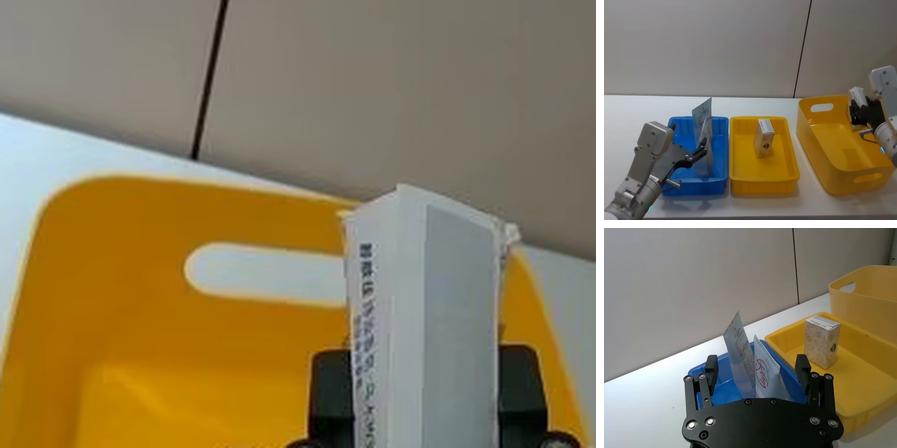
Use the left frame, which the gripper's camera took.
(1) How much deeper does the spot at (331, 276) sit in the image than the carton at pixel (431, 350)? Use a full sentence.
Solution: The spot at (331, 276) is more remote from the camera than the carton at pixel (431, 350) by 349 mm.
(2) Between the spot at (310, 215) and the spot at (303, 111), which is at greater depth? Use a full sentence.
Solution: When the spot at (310, 215) and the spot at (303, 111) are compared by camera distance, the farther is the spot at (303, 111).
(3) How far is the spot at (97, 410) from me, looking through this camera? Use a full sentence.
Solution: In camera coordinates, the spot at (97, 410) has a depth of 400 mm.
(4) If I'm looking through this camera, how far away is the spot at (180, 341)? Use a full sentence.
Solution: The estimated depth of the spot at (180, 341) from the camera is 411 mm.
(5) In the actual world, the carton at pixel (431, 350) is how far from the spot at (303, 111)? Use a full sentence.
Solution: A straight line from the carton at pixel (431, 350) to the spot at (303, 111) would be 371 mm long.
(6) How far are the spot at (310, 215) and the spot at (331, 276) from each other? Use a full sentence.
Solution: The segment joining the spot at (310, 215) and the spot at (331, 276) has a length of 138 mm.
